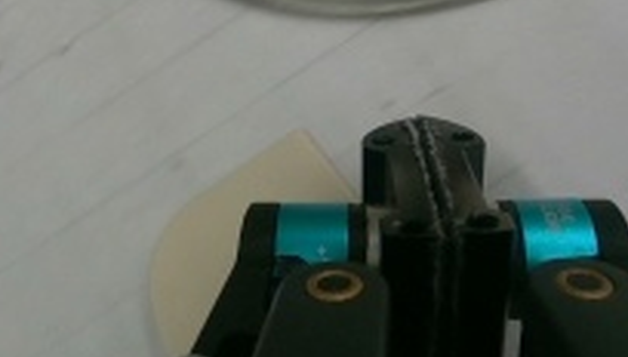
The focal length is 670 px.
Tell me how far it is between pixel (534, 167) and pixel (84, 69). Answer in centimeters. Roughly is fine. Close to 9 centimeters.
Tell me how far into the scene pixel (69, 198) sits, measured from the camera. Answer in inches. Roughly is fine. Somewhere near 5 inches.
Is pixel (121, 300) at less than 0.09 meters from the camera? Nope.
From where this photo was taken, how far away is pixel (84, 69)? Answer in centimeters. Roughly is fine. 14 centimeters or so.
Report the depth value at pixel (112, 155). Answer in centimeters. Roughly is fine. Somewhere near 13 centimeters.
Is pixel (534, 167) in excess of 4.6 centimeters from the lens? Yep.
